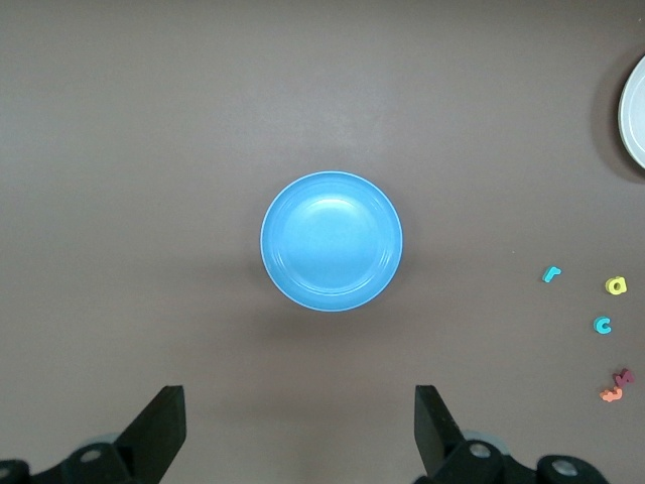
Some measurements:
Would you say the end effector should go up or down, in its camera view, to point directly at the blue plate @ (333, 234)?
up
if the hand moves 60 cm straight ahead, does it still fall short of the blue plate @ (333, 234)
no
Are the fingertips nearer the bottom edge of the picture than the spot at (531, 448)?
no
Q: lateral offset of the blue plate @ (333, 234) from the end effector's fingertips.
right by 2.0 cm
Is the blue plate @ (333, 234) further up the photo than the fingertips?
yes
